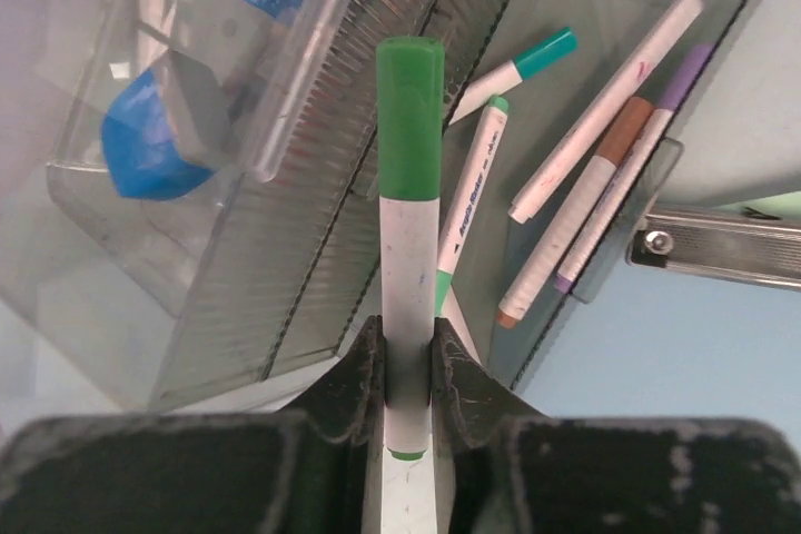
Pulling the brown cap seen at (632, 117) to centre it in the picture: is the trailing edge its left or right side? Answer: right
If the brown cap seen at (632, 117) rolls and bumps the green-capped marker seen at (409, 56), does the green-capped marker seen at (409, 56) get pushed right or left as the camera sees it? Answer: left
